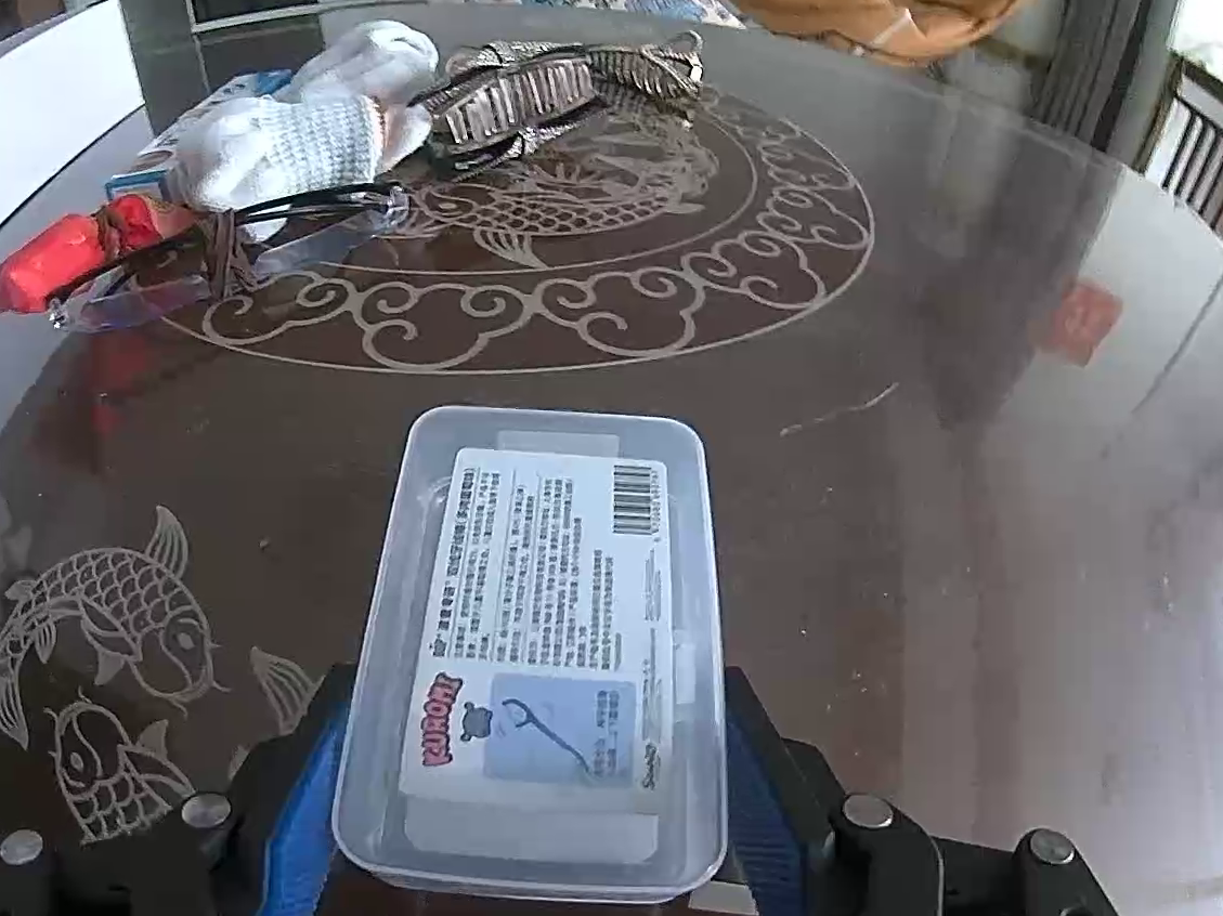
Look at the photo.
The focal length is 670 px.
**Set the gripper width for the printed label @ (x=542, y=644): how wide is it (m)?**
It measures about 0.038 m.

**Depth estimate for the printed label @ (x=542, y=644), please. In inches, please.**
It's 3.9 in away.

